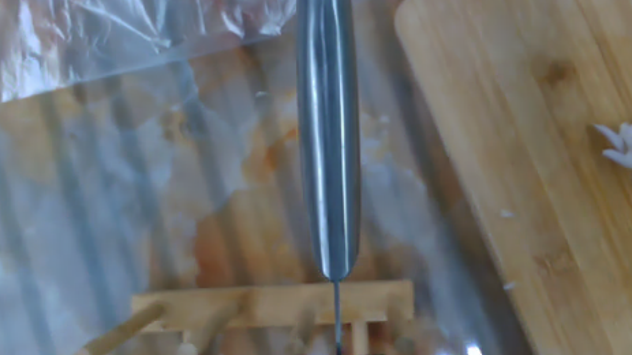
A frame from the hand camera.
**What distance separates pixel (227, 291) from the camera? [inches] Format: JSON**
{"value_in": 13.9}

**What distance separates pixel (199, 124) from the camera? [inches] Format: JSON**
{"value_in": 14.3}

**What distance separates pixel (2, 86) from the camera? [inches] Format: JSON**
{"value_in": 14.5}

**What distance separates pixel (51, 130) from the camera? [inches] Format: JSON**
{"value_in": 14.5}

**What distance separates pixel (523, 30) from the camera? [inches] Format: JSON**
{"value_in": 13.2}

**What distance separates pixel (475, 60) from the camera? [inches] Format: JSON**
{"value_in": 13.2}

